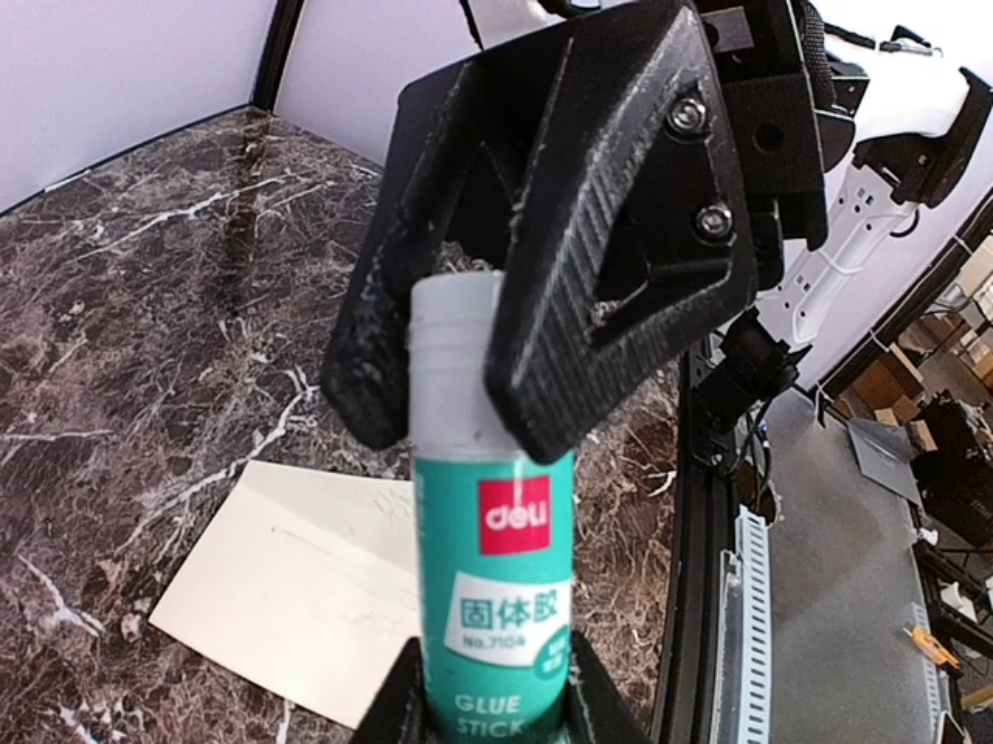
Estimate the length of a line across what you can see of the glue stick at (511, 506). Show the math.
Actual size ≈ 2.1 cm
Opposite edges: (417, 512), (571, 503)
Size in pixels = sqrt((571 - 417)^2 + (512 - 503)^2) = 154 px
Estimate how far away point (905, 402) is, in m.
2.78
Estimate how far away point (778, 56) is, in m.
0.09
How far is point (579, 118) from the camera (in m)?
0.07
